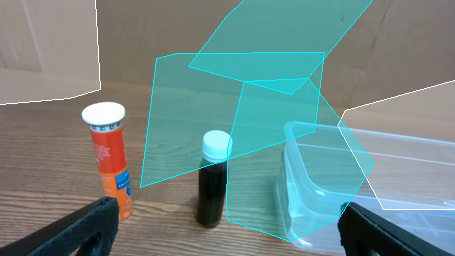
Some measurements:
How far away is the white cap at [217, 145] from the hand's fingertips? 12.9 cm
